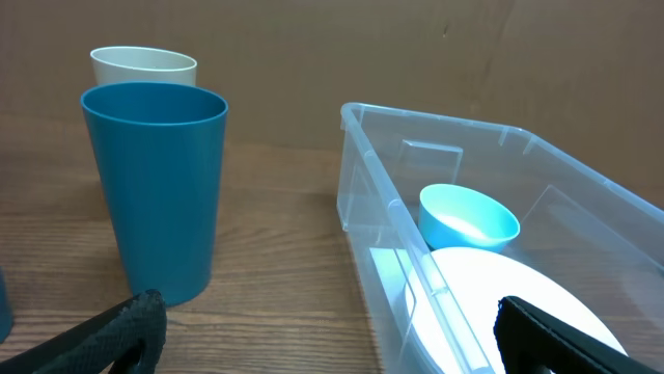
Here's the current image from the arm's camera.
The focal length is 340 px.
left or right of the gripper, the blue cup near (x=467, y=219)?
right
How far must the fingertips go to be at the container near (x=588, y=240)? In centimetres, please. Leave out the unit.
41.1
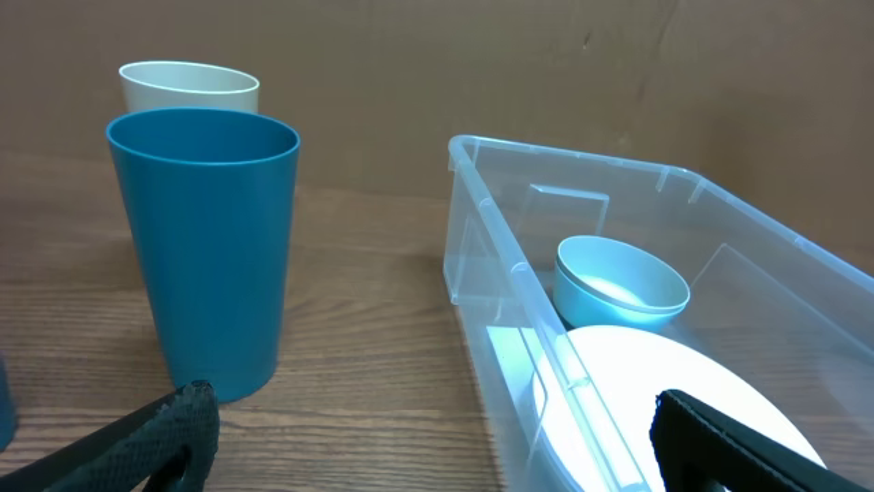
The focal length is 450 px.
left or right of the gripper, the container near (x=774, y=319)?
right
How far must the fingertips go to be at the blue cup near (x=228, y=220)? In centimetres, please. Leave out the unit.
16.3
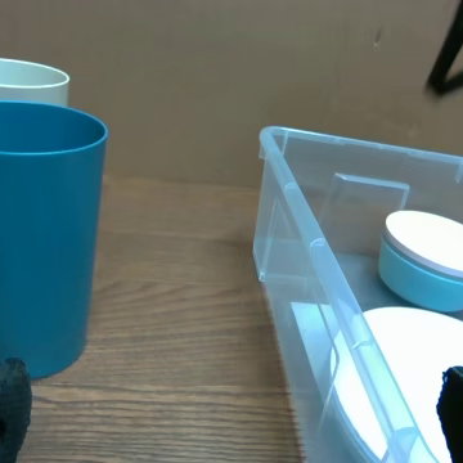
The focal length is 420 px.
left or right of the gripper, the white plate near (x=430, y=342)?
right
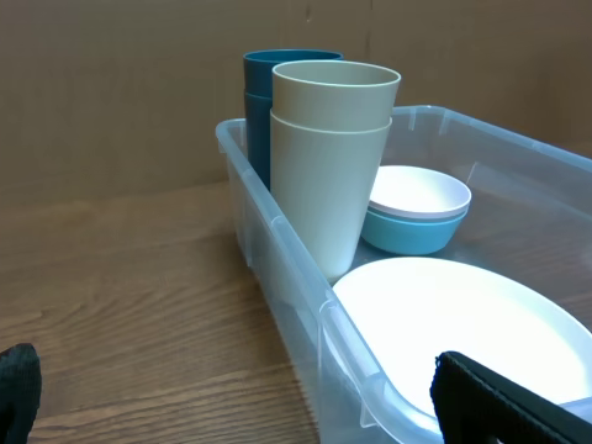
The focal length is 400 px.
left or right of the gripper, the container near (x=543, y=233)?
right
